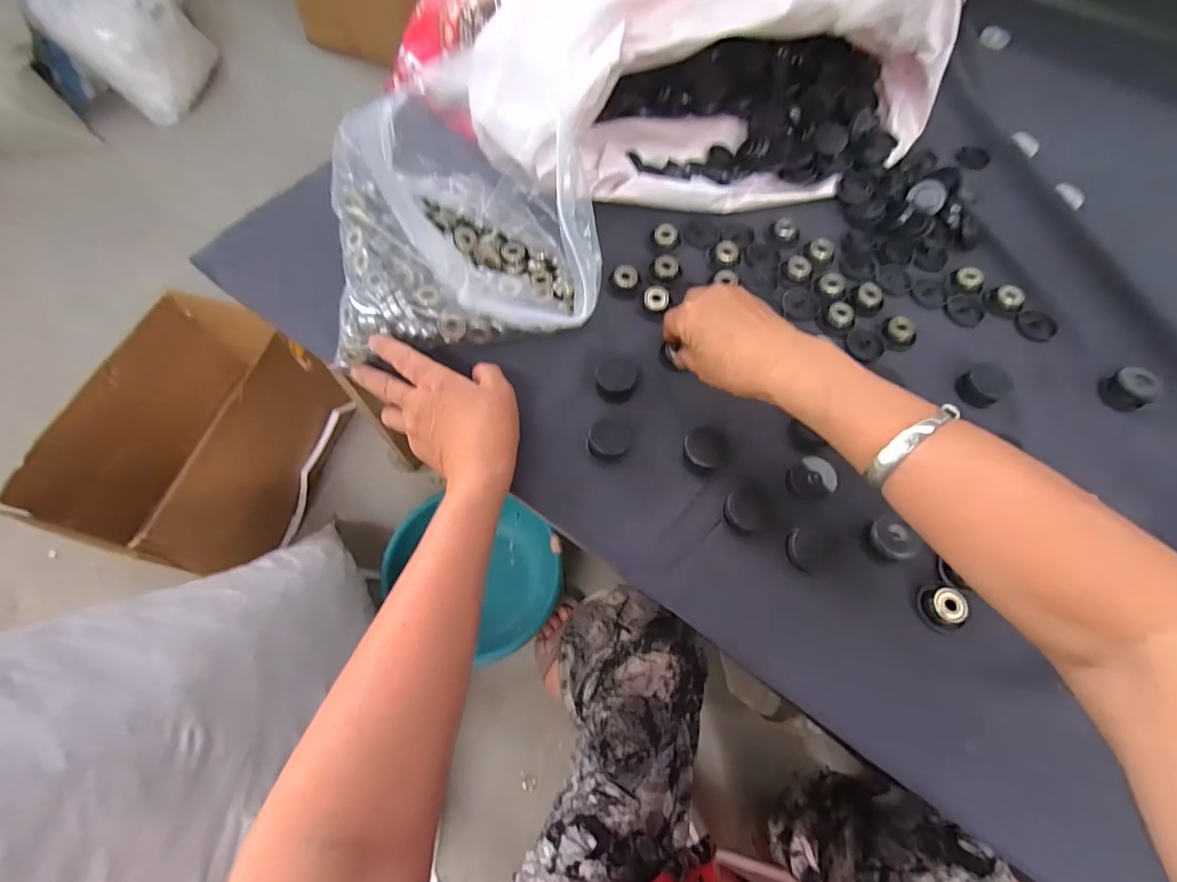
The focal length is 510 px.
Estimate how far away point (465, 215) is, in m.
0.362
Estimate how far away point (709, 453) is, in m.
0.401
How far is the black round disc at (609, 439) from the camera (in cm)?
39.8
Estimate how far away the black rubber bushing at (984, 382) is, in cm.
42.2
